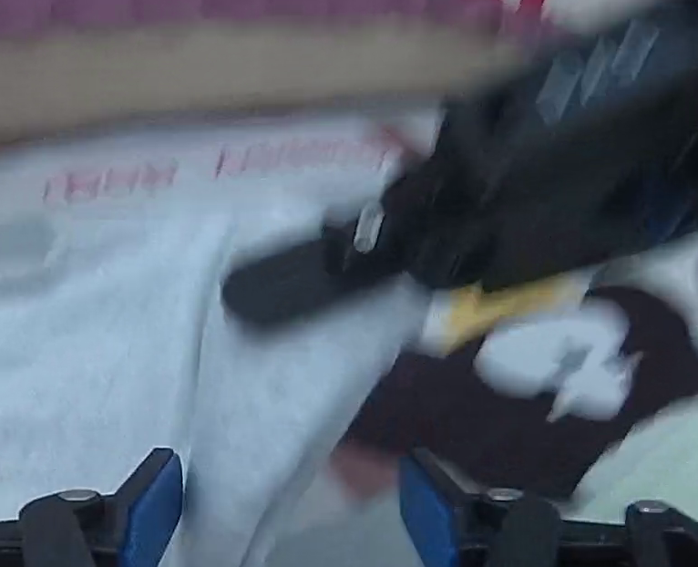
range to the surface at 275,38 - 55.4 centimetres.
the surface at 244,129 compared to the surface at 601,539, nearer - The surface at 601,539.
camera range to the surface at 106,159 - 49.4 centimetres.
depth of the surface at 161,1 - 47.6 centimetres.
